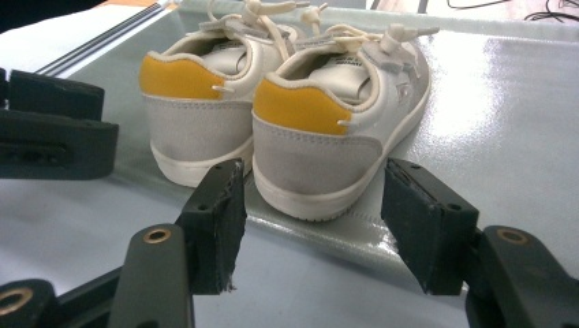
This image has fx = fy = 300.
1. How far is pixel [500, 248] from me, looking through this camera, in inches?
2.4
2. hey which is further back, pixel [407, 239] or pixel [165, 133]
pixel [165, 133]
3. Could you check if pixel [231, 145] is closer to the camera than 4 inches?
No
